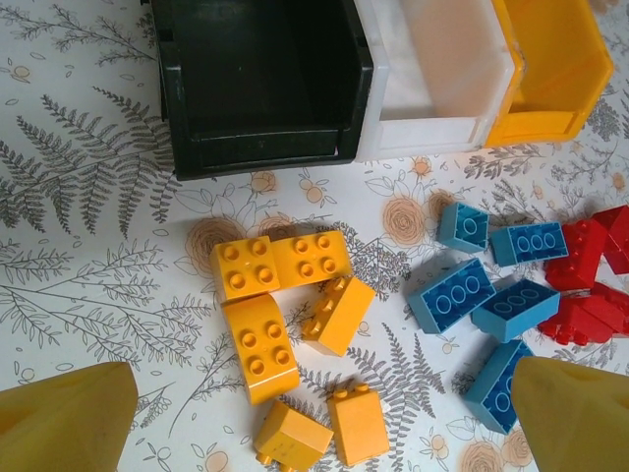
vertical gripper-frame offset to the white container @ (444, 68)? (Unit: metres) Just the number. Use signs: + is down. Answer: -0.059
Quick check: fingertips to the orange-yellow lego @ (339, 314), along the approach axis, how far? (Unit: metres) Just the number. Answer: 0.123
Along the approach axis only, how far from the fingertips to the orange-yellow brick @ (254, 319)? (Unit: metres) Just the number. Answer: 0.117
What depth does the camera see the white container @ (444, 68) at? (Unit: metres) Just the number. Answer: 0.324
can u tell if the light blue lego @ (457, 292) is left or right of gripper Answer: right
